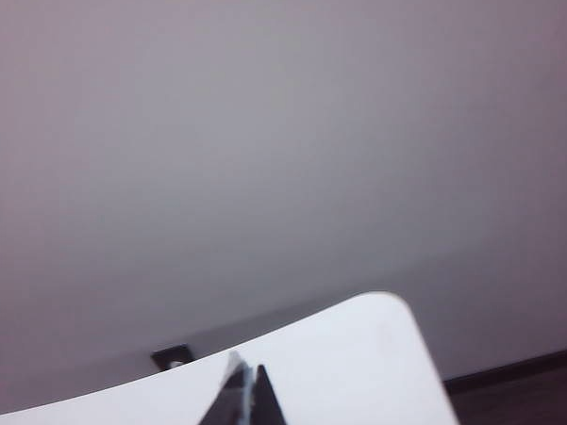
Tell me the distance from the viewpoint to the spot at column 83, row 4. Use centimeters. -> approx. 64.0 centimeters
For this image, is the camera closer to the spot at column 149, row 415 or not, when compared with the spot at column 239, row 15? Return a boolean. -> true
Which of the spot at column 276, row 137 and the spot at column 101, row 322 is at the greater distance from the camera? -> the spot at column 101, row 322
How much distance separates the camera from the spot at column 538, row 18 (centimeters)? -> approx. 66.8 centimeters
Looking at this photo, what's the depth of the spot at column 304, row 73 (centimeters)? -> approx. 69.9 centimeters
